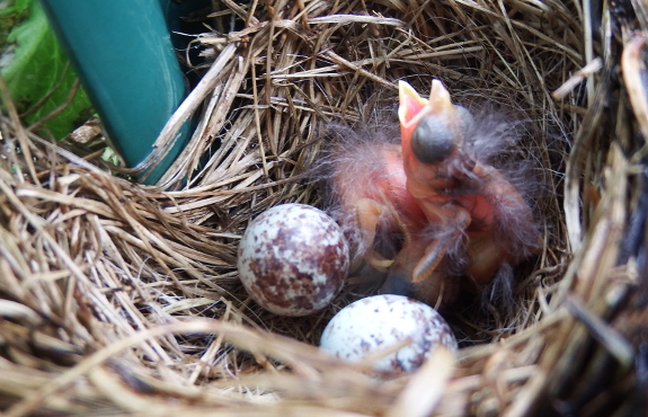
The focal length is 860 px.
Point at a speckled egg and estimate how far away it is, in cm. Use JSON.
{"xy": [387, 331], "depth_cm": 12.5}
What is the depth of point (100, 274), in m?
0.130
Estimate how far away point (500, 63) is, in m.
0.152
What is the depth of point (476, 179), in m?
0.134
